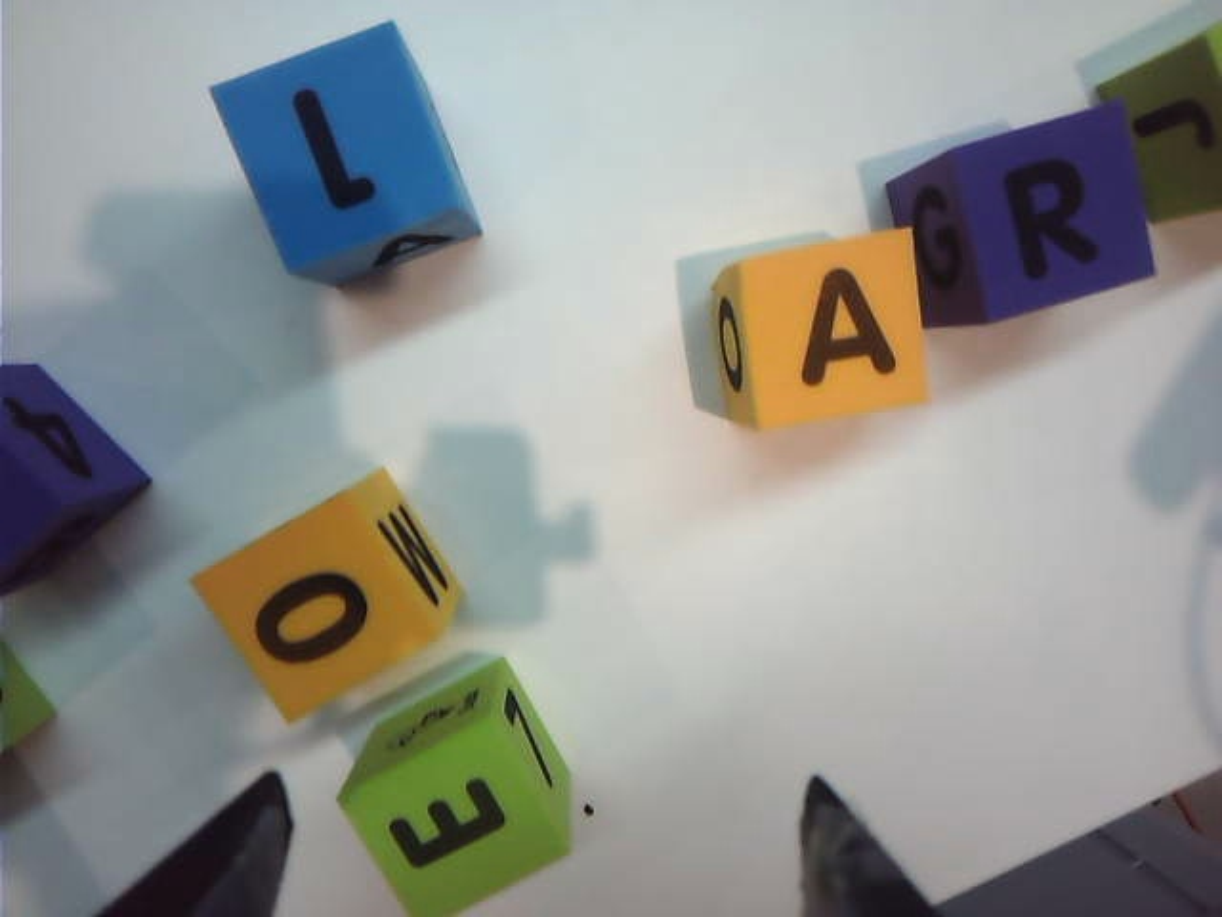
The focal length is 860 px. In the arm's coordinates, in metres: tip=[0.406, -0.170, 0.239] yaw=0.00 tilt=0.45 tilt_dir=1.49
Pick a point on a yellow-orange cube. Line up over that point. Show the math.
Yellow-orange cube: pixel (346, 587)
Going straight down, the gripper lands at: (576, 539)
Error right in the picture ≈ -0.063 m
Error up in the picture ≈ -0.007 m
Picture right, in the arm's axes = (cos(yaw), sin(yaw)) = (cos(0.00), sin(0.00)) = (1.000, 0.000)
Picture up, in the arm's axes = (-sin(yaw), cos(yaw)) = (0.000, 1.000)
Move = error right * picture right + error up * picture up = -0.063 * (1.000, 0.000) + (-0.007) * (0.000, 1.000) = (-0.063, -0.007) m
New position = tip + move = (0.406, -0.170) + (-0.063, -0.007) = (0.343, -0.177) m
Distance to move = sqrt((-0.063)^2 + (-0.007)^2) = 0.063 m
Lined up already (within 0.02 m)? 0.063 >= 0.02, so no
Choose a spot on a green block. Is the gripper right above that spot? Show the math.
Green block: pixel (455, 788)
Going straight down, the gripper lands at: (576, 539)
Error right in the picture ≈ -0.033 m
Error up in the picture ≈ -0.066 m
Picture right, in the arm's axes = (cos(yaw), sin(yaw)) = (cos(0.00), sin(0.00)) = (1.000, 0.000)
Picture up, in the arm's axes = (-sin(yaw), cos(yaw)) = (0.000, 1.000)
Move = error right * picture right + error up * picture up = -0.033 * (1.000, 0.000) + (-0.066) * (0.000, 1.000) = (-0.033, -0.066) m
New position = tip + move = (0.406, -0.170) + (-0.033, -0.066) = (0.373, -0.236) m
Distance to move = sqrt((-0.033)^2 + (-0.066)^2) = 0.074 m
Lined up (within 0.02 m)? 0.074 >= 0.02, so no
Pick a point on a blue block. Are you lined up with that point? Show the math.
Blue block: pixel (337, 134)
Going straight down, the gripper lands at: (576, 539)
Error right in the picture ≈ -0.064 m
Error up in the picture ≈ 0.114 m
Picture right, in the arm's axes = (cos(yaw), sin(yaw)) = (cos(0.00), sin(0.00)) = (1.000, 0.000)
Picture up, in the arm's axes = (-sin(yaw), cos(yaw)) = (0.000, 1.000)
Move = error right * picture right + error up * picture up = -0.064 * (1.000, 0.000) + 0.114 * (0.000, 1.000) = (-0.064, 0.114) m
New position = tip + move = (0.406, -0.170) + (-0.064, 0.114) = (0.342, -0.056) m
Distance to move = sqrt((-0.064)^2 + 0.114^2) = 0.131 m
Lined up (within 0.02 m)? 0.131 >= 0.02, so no
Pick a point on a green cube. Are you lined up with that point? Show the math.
Green cube: pixel (27, 707)
Going straight down, the gripper lands at: (576, 539)
Error right in the picture ≈ -0.177 m
Error up in the picture ≈ -0.056 m
Picture right, in the arm's axes = (cos(yaw), sin(yaw)) = (cos(0.00), sin(0.00)) = (1.000, 0.000)
Picture up, in the arm's axes = (-sin(yaw), cos(yaw)) = (0.000, 1.000)
Move = error right * picture right + error up * picture up = -0.177 * (1.000, 0.000) + (-0.056) * (0.000, 1.000) = (-0.177, -0.056) m
New position = tip + move = (0.406, -0.170) + (-0.177, -0.056) = (0.229, -0.226) m
Distance to move = sqrt((-0.177)^2 + (-0.056)^2) = 0.186 m
Lined up (within 0.02 m)? 0.186 >= 0.02, so no
